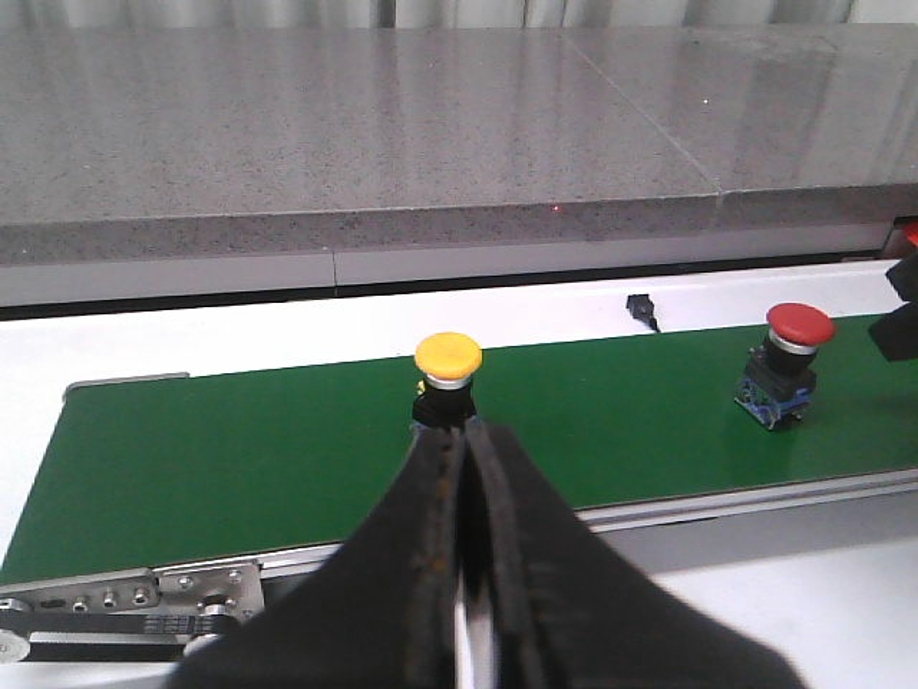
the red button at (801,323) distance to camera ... 417 mm.
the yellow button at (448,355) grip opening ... 35 mm.
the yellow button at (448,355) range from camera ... 366 mm.
